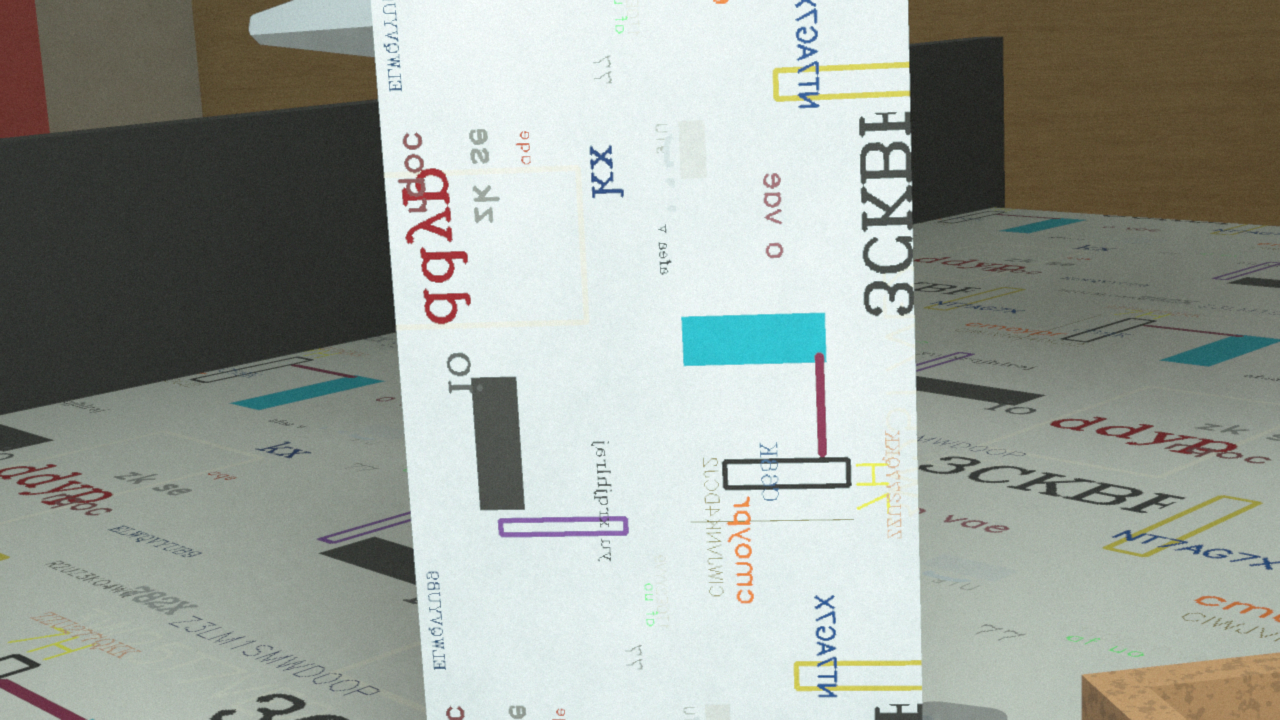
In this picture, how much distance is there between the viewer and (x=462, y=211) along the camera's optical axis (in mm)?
262

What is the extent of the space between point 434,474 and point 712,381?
4.3 centimetres

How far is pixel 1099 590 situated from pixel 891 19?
0.263m

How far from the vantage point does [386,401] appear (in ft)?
2.402

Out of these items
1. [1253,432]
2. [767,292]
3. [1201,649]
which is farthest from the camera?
[1253,432]

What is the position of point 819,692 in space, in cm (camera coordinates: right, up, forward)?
(2.6, -4.8, 27.1)

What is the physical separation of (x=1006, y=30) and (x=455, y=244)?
140.21 inches

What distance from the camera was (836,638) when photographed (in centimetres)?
26.9

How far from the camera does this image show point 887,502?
264 millimetres

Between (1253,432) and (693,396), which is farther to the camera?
(1253,432)

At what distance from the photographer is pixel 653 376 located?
26.4cm

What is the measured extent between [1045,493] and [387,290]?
393 millimetres

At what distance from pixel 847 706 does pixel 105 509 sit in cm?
38.4

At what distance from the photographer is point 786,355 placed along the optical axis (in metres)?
0.261

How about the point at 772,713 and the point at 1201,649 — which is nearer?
the point at 772,713

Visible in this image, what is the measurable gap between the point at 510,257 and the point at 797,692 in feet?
0.246

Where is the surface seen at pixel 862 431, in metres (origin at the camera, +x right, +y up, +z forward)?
(0.031, -0.010, 0.262)

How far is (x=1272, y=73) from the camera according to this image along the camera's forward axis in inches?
138.22

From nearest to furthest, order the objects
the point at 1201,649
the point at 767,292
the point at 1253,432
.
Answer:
the point at 767,292 → the point at 1201,649 → the point at 1253,432

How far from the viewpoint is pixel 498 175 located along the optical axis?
0.855 feet

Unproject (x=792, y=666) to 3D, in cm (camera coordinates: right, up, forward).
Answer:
(2.2, -4.4, 27.1)

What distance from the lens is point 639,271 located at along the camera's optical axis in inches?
10.28

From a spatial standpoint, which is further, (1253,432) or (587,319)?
(1253,432)
